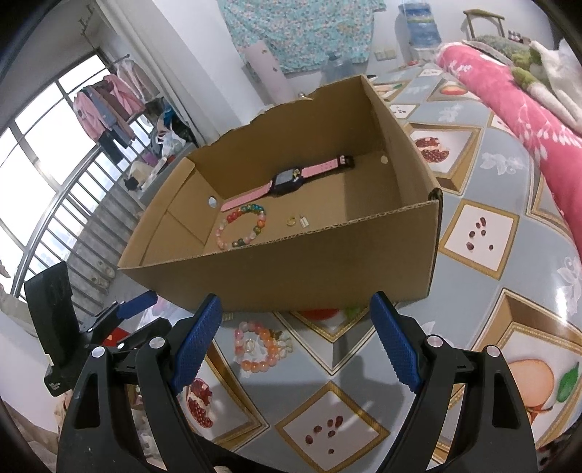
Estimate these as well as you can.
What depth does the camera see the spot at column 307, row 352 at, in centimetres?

16.6 cm

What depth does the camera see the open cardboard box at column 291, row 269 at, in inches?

4.9 in

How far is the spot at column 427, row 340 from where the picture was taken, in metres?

0.069 m

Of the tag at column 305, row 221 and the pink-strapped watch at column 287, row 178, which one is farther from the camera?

the pink-strapped watch

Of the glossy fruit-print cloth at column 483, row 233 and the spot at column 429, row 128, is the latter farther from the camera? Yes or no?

yes

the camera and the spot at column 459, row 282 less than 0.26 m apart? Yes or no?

yes

